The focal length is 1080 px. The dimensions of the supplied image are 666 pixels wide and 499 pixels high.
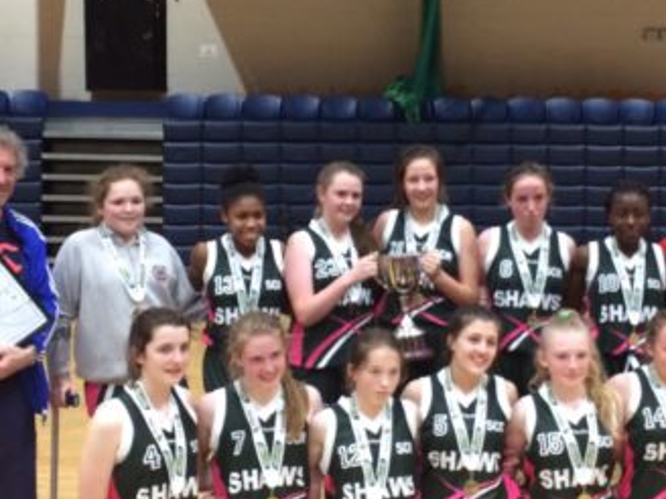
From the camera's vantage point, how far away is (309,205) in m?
11.8

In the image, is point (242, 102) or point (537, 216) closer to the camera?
point (537, 216)

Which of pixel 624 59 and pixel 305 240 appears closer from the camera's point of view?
pixel 305 240

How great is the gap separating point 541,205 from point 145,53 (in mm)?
8936

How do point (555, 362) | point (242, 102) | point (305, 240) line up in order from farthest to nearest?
1. point (242, 102)
2. point (305, 240)
3. point (555, 362)

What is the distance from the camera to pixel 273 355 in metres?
3.15

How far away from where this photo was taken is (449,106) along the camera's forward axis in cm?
1167

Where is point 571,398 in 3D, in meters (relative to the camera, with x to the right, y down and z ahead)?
(0.74, 0.46, 3.32)

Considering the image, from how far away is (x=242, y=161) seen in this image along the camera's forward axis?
11.7 m

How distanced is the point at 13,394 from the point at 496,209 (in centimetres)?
880

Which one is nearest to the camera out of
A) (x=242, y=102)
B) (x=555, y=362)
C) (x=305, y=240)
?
(x=555, y=362)

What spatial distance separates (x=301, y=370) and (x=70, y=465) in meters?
2.30

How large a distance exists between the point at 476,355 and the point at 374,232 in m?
0.93

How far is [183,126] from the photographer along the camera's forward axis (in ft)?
37.9

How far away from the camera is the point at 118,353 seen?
12.1ft

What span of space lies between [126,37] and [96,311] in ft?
29.3

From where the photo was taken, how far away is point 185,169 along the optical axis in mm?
11574

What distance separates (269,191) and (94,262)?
8.01 metres

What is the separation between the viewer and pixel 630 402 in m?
3.34

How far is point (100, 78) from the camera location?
12.2 meters

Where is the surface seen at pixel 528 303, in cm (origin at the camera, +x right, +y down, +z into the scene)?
(72, 20, 394)

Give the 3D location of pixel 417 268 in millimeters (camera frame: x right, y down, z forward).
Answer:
(293, 67, 3732)

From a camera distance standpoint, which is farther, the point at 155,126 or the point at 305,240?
the point at 155,126
